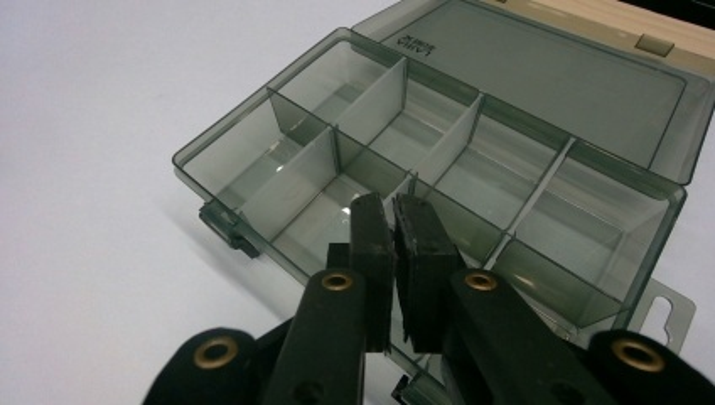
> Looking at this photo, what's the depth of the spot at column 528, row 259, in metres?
0.148 metres
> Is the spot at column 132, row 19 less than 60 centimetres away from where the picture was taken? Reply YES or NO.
YES
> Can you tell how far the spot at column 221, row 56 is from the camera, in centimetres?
27.8 centimetres
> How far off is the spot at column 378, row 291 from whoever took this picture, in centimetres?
7.6 centimetres
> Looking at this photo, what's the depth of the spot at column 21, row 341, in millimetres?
176 millimetres
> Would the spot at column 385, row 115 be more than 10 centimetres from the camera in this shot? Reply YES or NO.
YES
